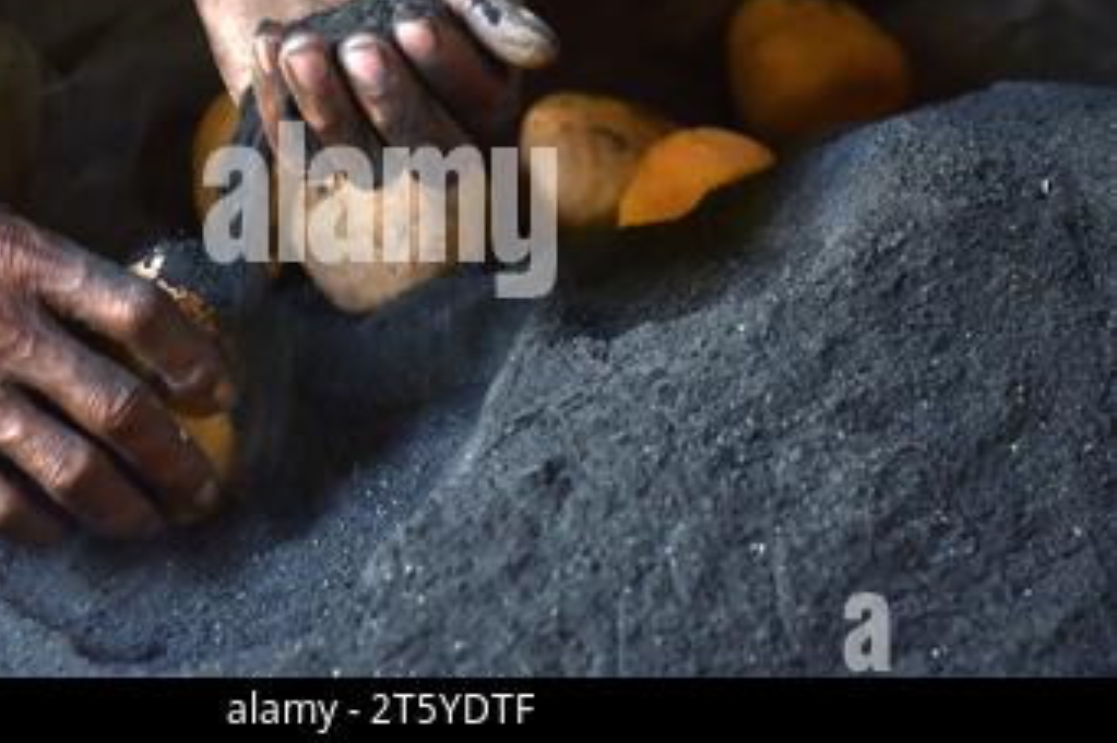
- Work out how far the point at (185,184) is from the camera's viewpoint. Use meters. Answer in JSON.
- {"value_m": 1.01}
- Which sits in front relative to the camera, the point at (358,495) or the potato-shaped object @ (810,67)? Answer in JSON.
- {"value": "point at (358,495)"}
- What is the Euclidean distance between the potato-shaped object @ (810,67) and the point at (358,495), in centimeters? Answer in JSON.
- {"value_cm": 29}
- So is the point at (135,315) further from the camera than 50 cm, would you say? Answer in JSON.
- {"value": true}
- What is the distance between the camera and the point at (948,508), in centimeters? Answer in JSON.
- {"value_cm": 81}
